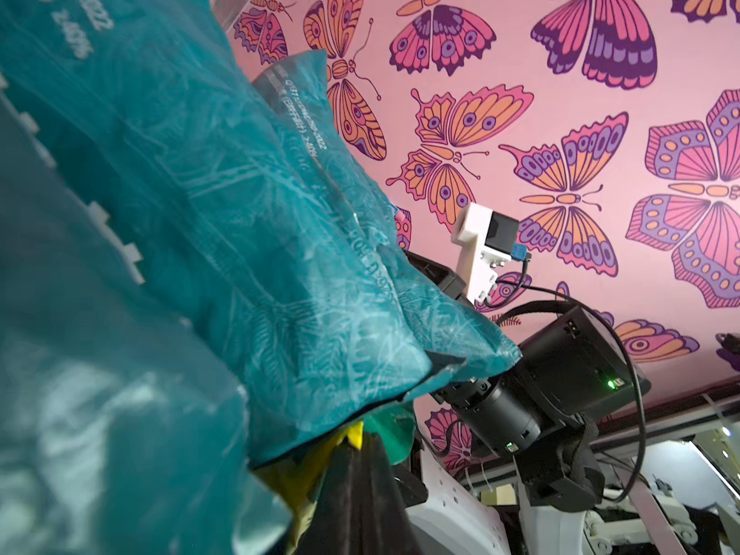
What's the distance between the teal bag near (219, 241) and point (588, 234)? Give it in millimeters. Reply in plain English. approx 572mm
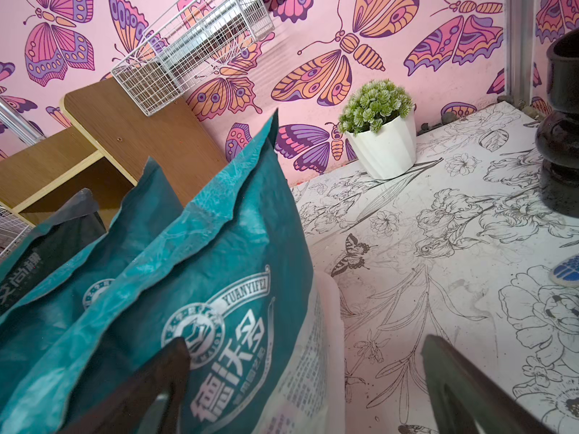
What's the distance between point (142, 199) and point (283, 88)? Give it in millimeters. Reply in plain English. approx 469mm
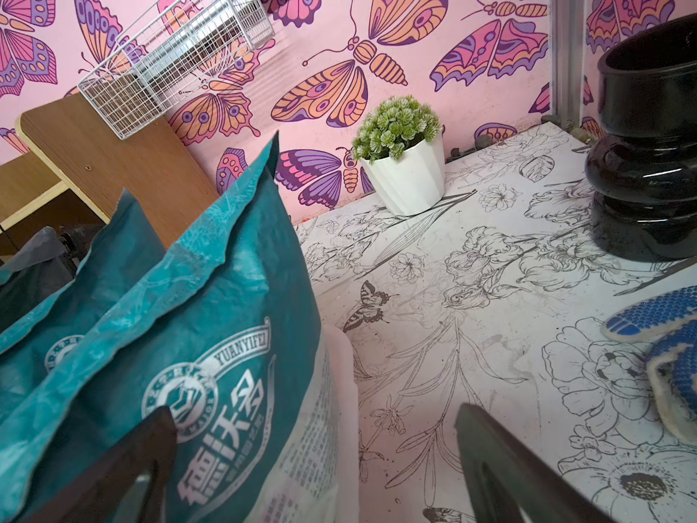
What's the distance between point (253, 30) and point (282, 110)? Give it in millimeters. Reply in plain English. approx 128mm
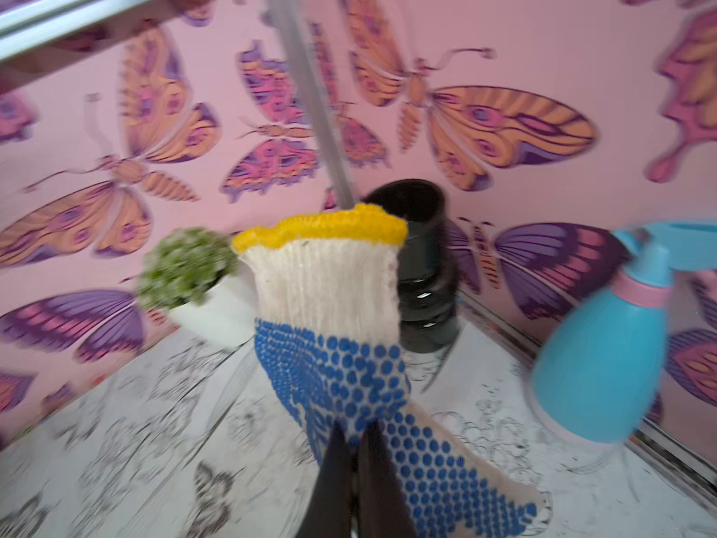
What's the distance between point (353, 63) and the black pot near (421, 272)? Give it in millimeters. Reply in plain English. approx 281mm
